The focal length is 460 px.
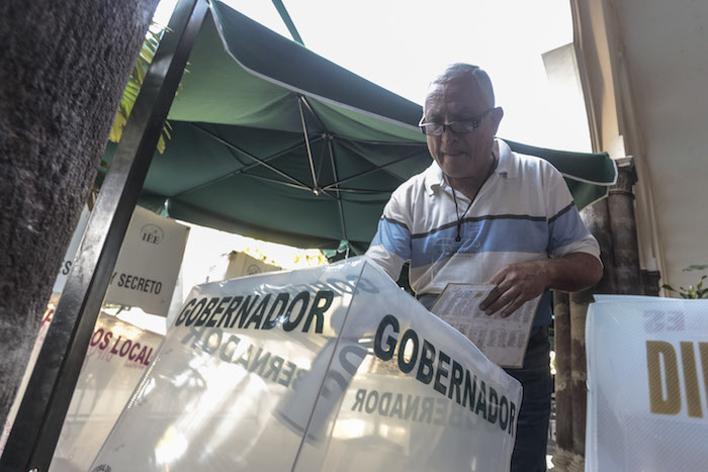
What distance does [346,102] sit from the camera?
1.93 metres

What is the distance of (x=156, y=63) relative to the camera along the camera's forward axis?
3.26ft

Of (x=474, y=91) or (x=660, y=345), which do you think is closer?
(x=660, y=345)

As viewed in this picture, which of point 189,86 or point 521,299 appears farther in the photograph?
point 189,86

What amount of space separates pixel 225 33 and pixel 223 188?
3014mm

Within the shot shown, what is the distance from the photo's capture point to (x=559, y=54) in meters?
5.61

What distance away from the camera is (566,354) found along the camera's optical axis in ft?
9.80

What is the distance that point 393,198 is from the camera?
4.80ft

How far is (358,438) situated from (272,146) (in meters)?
3.58

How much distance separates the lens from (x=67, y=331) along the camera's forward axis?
0.73 m

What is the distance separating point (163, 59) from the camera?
0.98 meters

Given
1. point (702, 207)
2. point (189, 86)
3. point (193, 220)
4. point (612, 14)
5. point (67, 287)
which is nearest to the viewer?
point (67, 287)

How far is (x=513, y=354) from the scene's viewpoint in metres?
1.05

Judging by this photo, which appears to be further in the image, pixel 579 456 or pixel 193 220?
pixel 193 220

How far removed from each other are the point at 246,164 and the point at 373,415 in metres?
3.81

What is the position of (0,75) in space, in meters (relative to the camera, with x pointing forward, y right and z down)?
(0.30, -0.23, -0.11)

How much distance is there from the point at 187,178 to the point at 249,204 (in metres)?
0.77

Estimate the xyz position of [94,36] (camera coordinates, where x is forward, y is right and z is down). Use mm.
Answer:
(380, -215, -165)

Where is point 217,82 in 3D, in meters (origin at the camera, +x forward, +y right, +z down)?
(2.57, -0.76, -0.86)

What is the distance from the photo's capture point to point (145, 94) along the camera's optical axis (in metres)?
0.95

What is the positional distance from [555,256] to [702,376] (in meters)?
0.43

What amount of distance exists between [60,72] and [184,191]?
4.37m

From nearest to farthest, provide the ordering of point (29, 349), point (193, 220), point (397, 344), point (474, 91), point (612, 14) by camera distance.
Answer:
point (29, 349) → point (397, 344) → point (474, 91) → point (193, 220) → point (612, 14)
